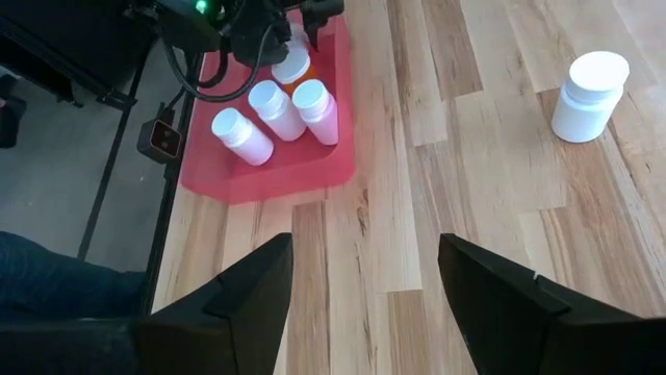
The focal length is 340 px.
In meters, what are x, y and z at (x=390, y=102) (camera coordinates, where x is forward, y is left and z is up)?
(0.387, -0.059, 0.097)

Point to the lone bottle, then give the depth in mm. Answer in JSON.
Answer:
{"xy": [591, 96], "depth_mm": 244}

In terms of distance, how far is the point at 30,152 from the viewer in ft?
7.979

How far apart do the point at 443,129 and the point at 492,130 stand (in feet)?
0.153

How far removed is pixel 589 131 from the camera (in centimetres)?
27.8

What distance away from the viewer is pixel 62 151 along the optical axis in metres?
2.272

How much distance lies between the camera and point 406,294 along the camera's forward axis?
297 millimetres

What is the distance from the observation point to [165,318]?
55 millimetres

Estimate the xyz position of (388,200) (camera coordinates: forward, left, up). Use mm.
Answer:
(340, -49, -13)

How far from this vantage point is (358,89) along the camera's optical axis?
41.4 centimetres

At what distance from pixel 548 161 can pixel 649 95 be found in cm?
10.0

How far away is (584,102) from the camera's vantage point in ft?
0.826

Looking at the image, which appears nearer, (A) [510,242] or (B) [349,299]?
(A) [510,242]

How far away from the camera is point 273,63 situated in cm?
35.4

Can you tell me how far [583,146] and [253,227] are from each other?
336 mm

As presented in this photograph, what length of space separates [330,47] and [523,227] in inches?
12.99

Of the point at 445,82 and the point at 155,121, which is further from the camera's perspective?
the point at 155,121

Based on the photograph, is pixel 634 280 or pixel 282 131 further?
pixel 282 131
